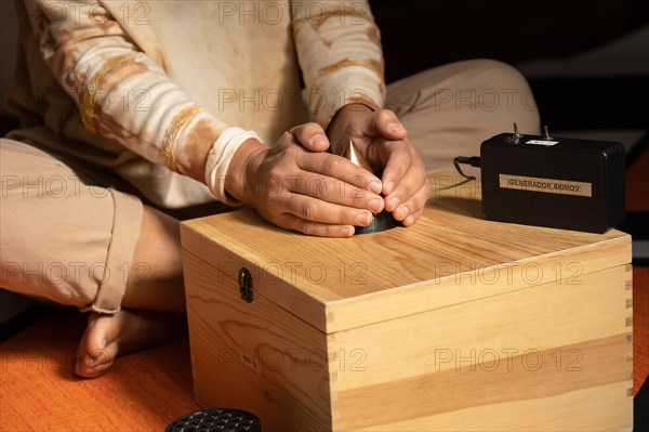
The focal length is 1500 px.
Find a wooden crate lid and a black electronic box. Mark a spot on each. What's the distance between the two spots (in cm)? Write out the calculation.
Wooden crate lid: pixel (399, 259), depth ≈ 132.1 cm
Black electronic box: pixel (553, 181), depth ≈ 136.9 cm
Difference across the image ≈ 15.9 cm
Depth difference = 136.9 - 132.1 = 4.8 cm
Distance = √(difference across the image² + depth difference²) = √(15.9² + 4.8²) = 16.6 cm
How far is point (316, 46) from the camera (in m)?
1.74
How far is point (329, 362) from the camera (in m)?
1.24
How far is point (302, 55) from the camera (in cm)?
175.9
